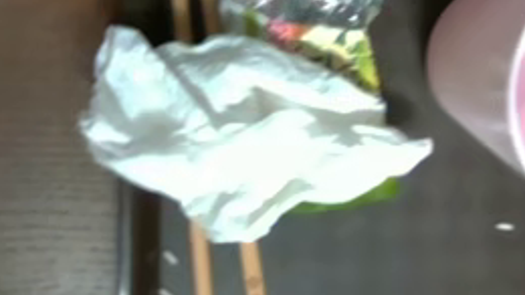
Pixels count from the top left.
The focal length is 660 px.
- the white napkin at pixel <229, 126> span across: 6.4cm
